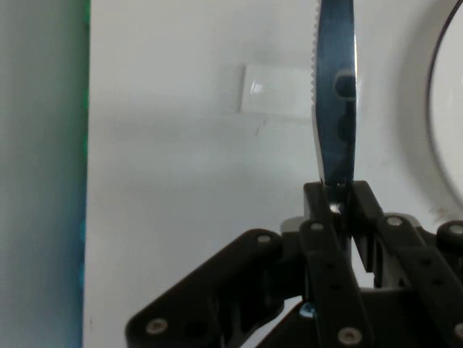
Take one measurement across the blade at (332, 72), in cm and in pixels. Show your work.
Physical size: about 1.5 cm
Edges: (313, 72), (354, 72)
Apparent size = 354 - 313 = 41 px
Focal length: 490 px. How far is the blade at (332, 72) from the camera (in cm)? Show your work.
Depth = focal length * physical size / apparent size = 490 * 1.5 / 41 = 17.9 cm
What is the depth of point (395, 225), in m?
0.148
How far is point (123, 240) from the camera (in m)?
0.340
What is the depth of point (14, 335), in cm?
34.5
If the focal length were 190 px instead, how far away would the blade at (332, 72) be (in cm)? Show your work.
Depth = focal length * physical size / apparent size = 190 * 1.5 / 41 = 7.0 cm
